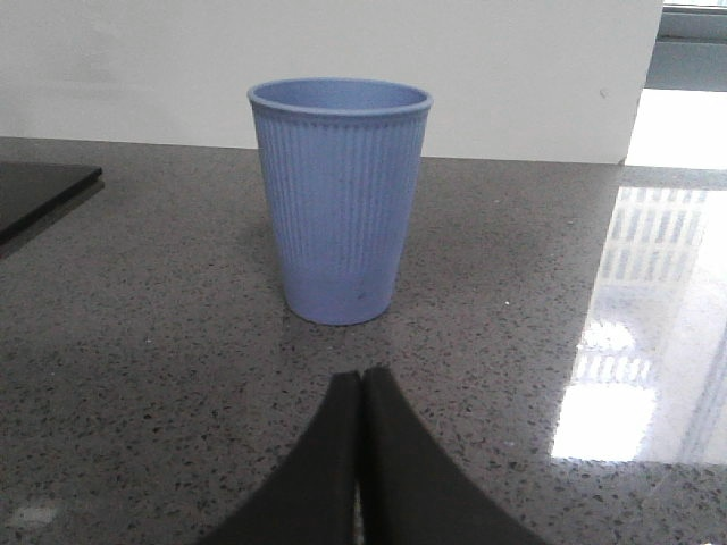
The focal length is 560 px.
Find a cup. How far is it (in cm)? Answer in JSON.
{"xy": [339, 199], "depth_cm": 23.3}
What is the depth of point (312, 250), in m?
0.250
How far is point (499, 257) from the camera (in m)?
0.356
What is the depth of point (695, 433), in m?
0.221
